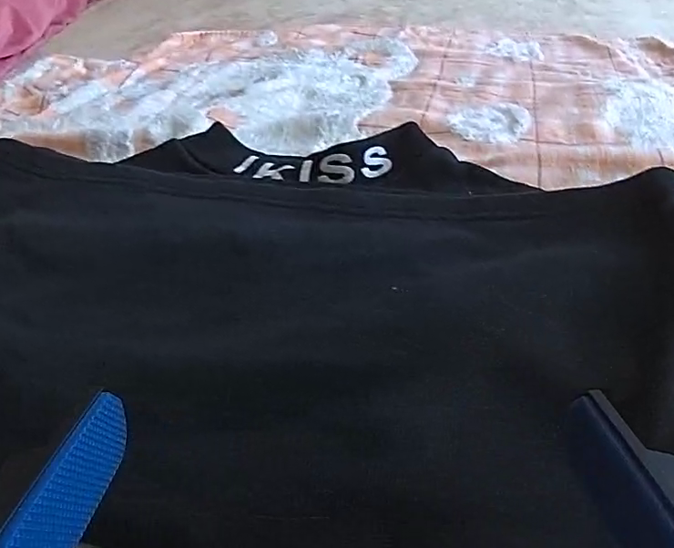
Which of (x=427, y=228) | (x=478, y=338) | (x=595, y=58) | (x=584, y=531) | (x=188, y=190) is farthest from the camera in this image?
(x=595, y=58)

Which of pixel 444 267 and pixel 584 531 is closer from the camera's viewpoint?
pixel 584 531

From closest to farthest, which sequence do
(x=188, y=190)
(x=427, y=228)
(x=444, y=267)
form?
(x=444, y=267), (x=427, y=228), (x=188, y=190)

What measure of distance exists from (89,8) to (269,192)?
0.881 m

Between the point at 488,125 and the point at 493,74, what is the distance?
0.108 meters

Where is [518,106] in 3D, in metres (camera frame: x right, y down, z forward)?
(0.135, -0.124, 0.388)

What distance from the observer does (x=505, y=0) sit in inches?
24.94

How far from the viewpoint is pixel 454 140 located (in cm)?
35.6

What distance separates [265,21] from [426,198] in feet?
1.543

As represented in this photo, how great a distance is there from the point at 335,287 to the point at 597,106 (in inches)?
10.97

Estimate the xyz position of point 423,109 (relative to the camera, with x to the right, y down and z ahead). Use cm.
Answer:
(6.3, -11.9, 39.3)

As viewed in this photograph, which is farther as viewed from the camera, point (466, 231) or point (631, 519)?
point (466, 231)

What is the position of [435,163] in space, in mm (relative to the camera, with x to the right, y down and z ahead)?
(55, -62, 306)

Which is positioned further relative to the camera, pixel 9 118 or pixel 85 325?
pixel 9 118

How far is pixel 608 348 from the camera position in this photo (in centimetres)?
19.2

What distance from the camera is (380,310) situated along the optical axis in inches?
8.51

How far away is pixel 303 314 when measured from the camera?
0.726 feet

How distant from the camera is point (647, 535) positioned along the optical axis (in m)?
0.071

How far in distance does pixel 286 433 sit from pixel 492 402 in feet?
0.229

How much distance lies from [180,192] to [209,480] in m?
0.177

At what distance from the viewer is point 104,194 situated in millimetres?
300

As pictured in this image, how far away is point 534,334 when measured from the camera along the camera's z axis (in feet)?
0.664

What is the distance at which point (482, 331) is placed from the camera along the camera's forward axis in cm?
20.5
